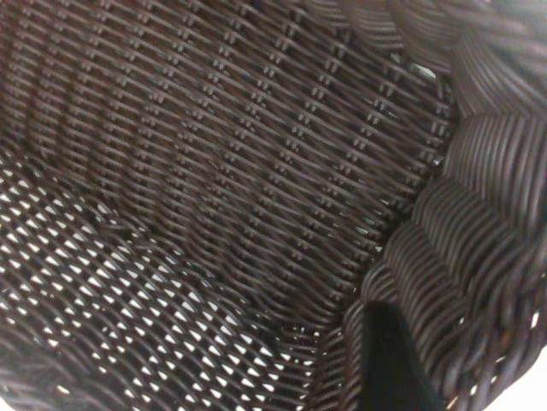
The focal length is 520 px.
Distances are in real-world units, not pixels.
The estimated distance from pixel [191, 201] to pixel [328, 281] is 7.1 centimetres.
The camera's distance to pixel [250, 117] comes out to 21.9 centimetres.
The range from the camera to pixel [353, 213] is 21.3 centimetres.
In camera coordinates, pixel [191, 201] has a depth of 23.7 centimetres.
The estimated depth of pixel [137, 189] from the camera is 24.5 centimetres.
Along the camera's viewing axis, pixel [216, 78] is 21.9 centimetres out.
